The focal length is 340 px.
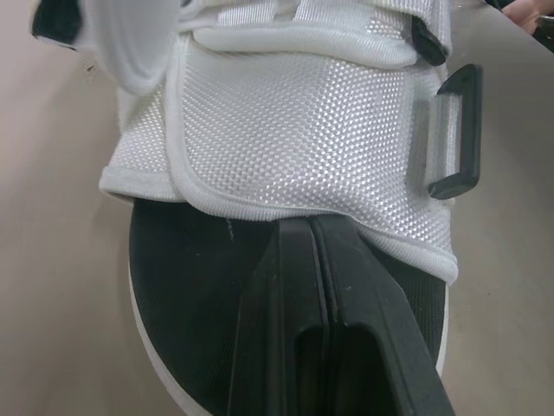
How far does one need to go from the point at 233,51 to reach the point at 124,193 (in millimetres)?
55

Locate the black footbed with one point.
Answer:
[190,295]

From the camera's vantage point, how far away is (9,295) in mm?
115

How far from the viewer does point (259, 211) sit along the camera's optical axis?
0.09 meters

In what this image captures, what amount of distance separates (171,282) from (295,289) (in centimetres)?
5.2

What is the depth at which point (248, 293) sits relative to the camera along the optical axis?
0.06m

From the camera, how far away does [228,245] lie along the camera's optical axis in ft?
0.32

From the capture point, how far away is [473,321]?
0.334ft

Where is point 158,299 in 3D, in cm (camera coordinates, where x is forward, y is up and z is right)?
(9.6, -2.6, -3.4)

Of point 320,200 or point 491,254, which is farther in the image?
point 491,254

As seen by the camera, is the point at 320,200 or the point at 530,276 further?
the point at 530,276

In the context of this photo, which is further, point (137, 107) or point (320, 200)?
point (137, 107)

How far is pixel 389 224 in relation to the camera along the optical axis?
0.297 ft

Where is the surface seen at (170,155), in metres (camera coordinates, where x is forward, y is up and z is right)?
(0.104, 0.016, -0.033)

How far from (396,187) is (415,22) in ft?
0.17

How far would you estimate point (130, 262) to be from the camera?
0.340 feet

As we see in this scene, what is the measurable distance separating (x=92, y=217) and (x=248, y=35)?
0.09 meters

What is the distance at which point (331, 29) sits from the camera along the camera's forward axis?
9.3 centimetres
